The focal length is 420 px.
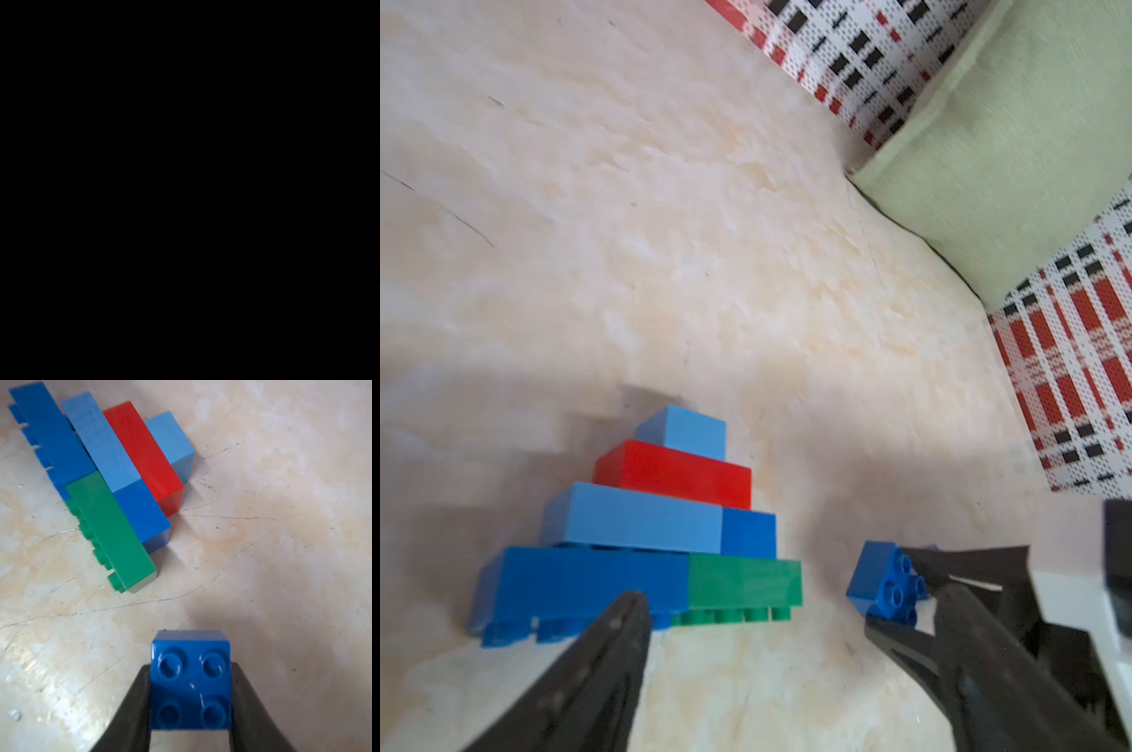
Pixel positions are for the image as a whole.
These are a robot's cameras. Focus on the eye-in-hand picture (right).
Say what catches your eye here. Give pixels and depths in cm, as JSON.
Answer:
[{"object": "small blue brick", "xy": [885, 585], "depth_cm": 21.1}]

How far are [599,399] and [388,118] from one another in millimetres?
139

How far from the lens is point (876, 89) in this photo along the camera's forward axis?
0.571 meters

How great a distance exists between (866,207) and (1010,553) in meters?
0.408

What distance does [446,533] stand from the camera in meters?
0.154

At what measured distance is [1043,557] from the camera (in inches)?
5.13

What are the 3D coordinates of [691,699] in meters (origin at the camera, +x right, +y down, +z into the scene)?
(-0.026, 0.129, 0.184)

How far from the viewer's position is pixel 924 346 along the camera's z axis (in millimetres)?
470

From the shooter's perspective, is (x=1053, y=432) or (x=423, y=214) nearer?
(x=423, y=214)

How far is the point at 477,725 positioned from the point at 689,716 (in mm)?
78

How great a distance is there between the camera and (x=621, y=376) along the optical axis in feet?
0.714

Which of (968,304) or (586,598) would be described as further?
(968,304)

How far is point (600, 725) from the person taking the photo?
0.082 m

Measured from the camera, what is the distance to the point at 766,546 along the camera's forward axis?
0.650 ft

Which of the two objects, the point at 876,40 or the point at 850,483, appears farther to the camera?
the point at 876,40

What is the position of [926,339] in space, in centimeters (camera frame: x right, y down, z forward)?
(20.1, -4.0, 47.9)

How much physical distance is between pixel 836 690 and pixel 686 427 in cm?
16.4

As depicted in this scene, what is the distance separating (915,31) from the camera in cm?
50.7
